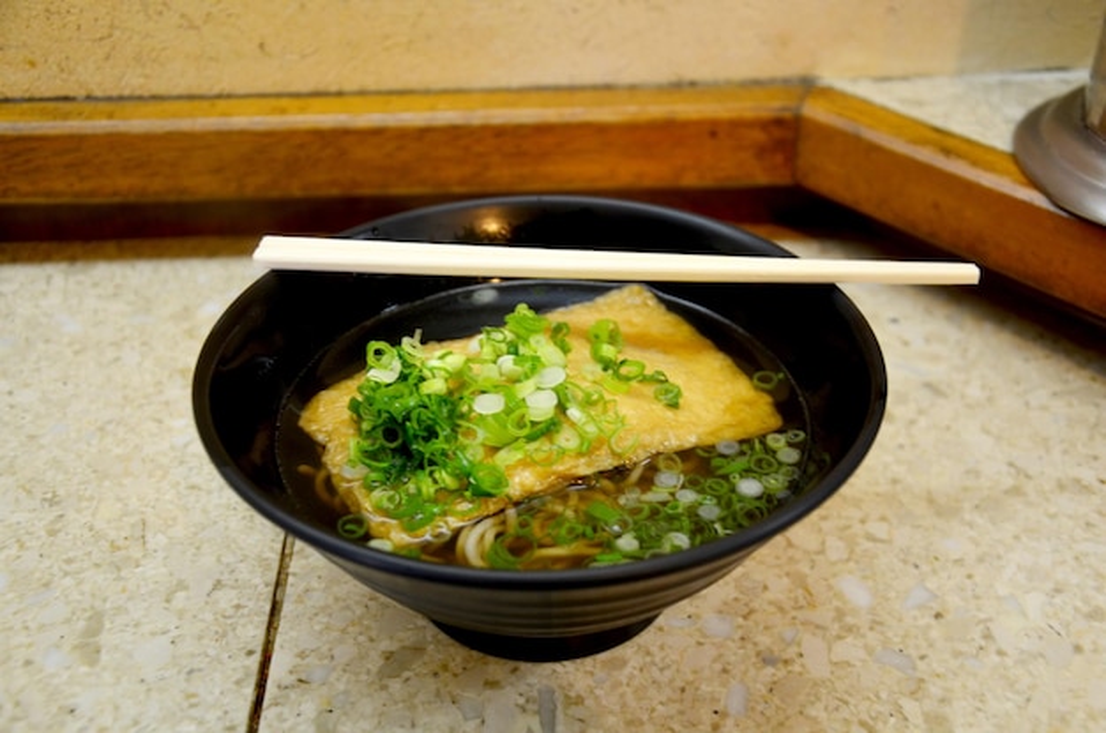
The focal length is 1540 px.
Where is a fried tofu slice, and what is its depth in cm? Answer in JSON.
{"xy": [640, 408], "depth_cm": 42.5}
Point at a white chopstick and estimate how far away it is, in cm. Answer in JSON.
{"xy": [587, 262], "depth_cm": 41.8}
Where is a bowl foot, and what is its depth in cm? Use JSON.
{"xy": [543, 643], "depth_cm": 40.6}
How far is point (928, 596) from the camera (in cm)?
43.3
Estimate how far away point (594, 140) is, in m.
0.562
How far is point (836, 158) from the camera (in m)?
0.557
